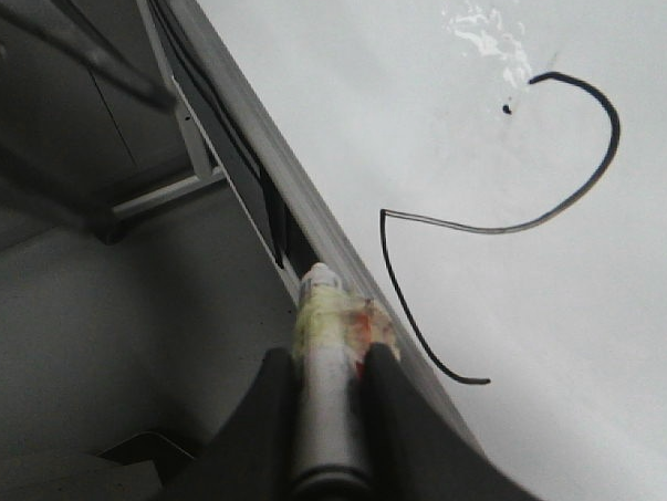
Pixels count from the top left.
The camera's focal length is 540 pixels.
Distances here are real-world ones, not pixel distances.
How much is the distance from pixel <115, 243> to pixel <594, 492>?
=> Approximately 1270 millimetres.
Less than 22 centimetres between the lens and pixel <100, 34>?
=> Yes.
